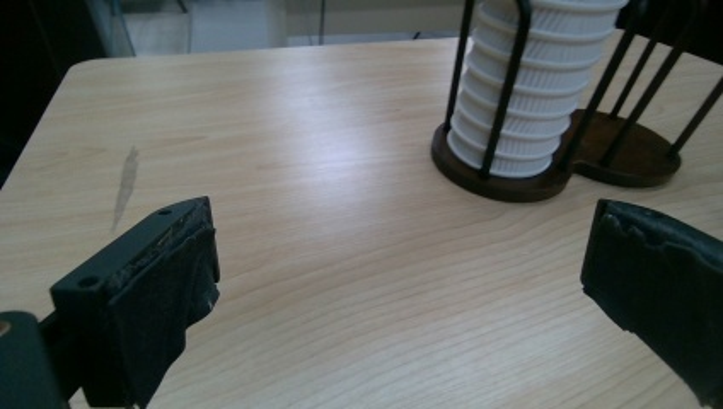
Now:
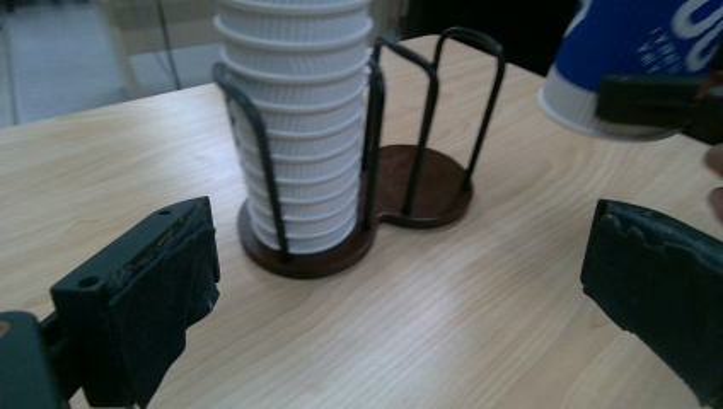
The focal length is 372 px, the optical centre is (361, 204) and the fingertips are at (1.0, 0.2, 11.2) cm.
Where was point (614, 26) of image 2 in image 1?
out of view
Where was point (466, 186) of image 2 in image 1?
[673, 156]
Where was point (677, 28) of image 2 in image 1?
out of view
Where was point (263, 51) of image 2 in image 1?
out of view
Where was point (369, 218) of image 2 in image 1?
[566, 161]
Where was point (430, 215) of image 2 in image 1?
[631, 172]
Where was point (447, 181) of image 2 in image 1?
[651, 149]
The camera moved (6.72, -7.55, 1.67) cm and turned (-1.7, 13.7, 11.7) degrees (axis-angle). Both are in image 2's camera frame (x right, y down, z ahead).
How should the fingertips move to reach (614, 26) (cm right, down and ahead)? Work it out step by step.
In image 1: out of view, so can't triangulate
Depth ≈ 18.0 cm
Right of the camera ≈ 12.4 cm
Down from the camera ≈ -8.8 cm
Offset = (right, down, depth) - fingertips = (12.4, -8.8, 18.0) - (1.0, 0.2, 11.2) = (11.4, -9.0, 6.8) cm
Would closing now pinch that exact spot? no
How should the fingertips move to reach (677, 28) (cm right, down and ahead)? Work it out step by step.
In image 1: out of view, so can't triangulate
Depth ≈ 16.8 cm
Right of the camera ≈ 14.4 cm
Down from the camera ≈ -8.1 cm
Offset = (right, down, depth) - fingertips = (14.4, -8.1, 16.8) - (1.0, 0.2, 11.2) = (13.4, -8.3, 5.6) cm
Would closing now pinch that exact spot? no
